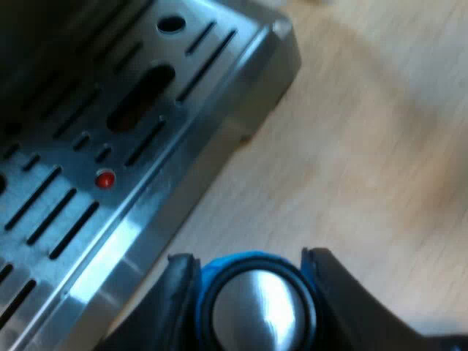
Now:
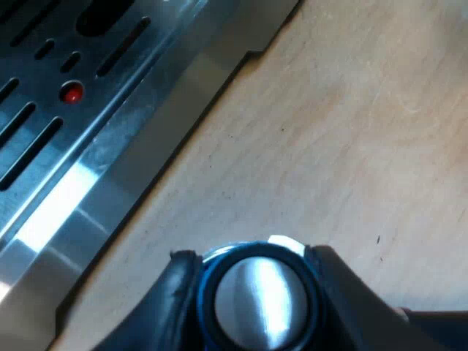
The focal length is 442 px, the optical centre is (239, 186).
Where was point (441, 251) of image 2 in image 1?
[395, 300]
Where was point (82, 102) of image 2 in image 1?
[114, 188]
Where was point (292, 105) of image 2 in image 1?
[277, 177]
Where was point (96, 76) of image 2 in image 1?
[124, 166]
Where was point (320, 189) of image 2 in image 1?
[300, 248]
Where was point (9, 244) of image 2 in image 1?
[61, 303]
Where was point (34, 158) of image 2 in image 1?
[76, 233]
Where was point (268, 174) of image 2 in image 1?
[258, 235]
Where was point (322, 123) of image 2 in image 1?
[302, 193]
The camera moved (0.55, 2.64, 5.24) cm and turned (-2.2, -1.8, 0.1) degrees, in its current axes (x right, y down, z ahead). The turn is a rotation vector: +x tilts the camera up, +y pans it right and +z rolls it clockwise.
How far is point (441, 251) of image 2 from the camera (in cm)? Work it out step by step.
Same point in image 1: (395, 300)
Lens distortion: small
Corrected for the turn = (395, 300) rotated by (2.2, 1.8, -0.1) degrees = (409, 283)
Shift in x = 409 − 441 = -32 px
Pixels from centre = 409 − 239 = 170 px
Depth = (focal length × move right − pixels from centre × move ahead) / shift = (442 × 0.55 − 170 × 5.24) / (-32) = (243.1 − 890.8) / (-32) = -647.7 / (-32) = 20.2 cm
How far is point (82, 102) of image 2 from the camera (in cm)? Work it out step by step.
Same point in image 1: (114, 188)
Lens distortion: small
Corrected for the turn = (114, 188) rotated by (2.2, 1.8, -0.1) degrees = (129, 171)
Shift in y = 171 − 102 = 69 px
Pixels from centre = 171 − 186 = -15 px
Depth = (focal length × move down − pixels from centre × move ahead) / shift = (442 × 2.64 − (-15) × 5.24) / 69 = (1166.88 − (-78.6)) / 69 = 1245.48 / 69 = 18.1 cm
